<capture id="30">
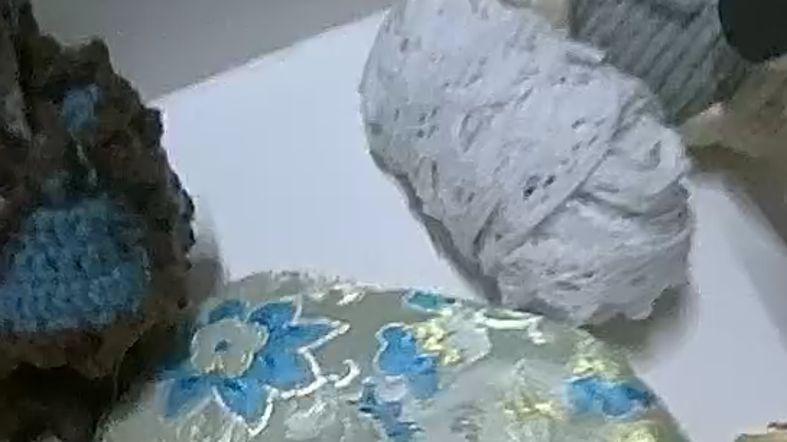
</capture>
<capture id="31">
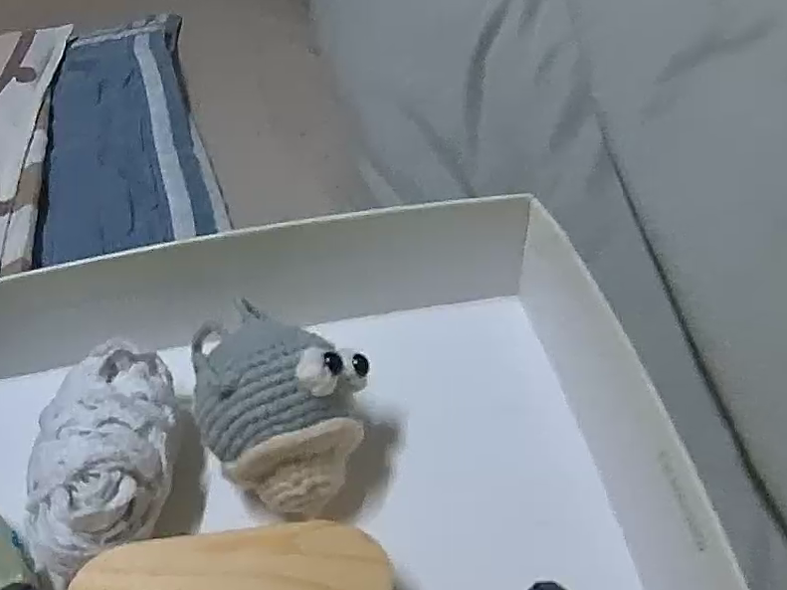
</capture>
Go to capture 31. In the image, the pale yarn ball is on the left.
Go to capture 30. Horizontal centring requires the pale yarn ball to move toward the left.
